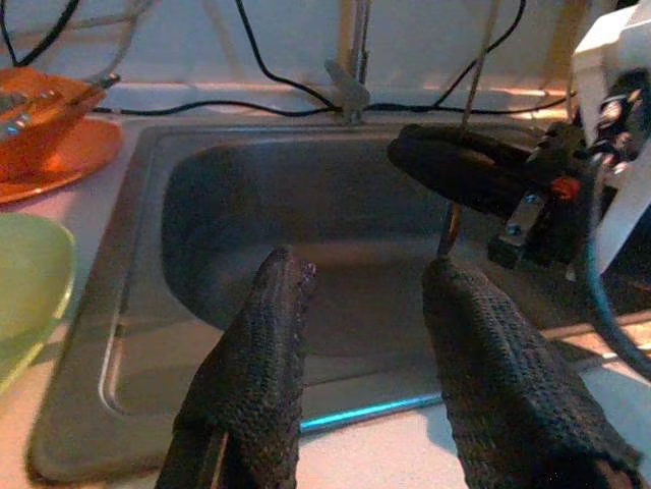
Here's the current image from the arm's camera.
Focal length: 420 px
For this image, determine the depth of the spot at (475, 176). I need it in mm. -> 201 millimeters
Calculate the distance from the spot at (215, 284) to the spot at (132, 177). I need it in mm. -> 162 millimeters
Depth reading at the spot at (71, 238)? I need it in mm. -> 225 millimeters
Tell me the distance from the viewpoint to the spot at (132, 177). I need it in mm. -> 352 millimeters
Find how much deeper the spot at (520, 184) is than the spot at (296, 427) in this image. I need it in mm. -> 119 millimeters
From the camera's point of view, is the spot at (215, 284) more than 300 millimeters away? (yes/no) -> yes
Depth of the spot at (364, 447) from the viewer? I need it in mm. -> 149 millimeters
Judging from the image, how far is the spot at (71, 238) from the spot at (475, 176)? I need it in mm. -> 219 millimeters
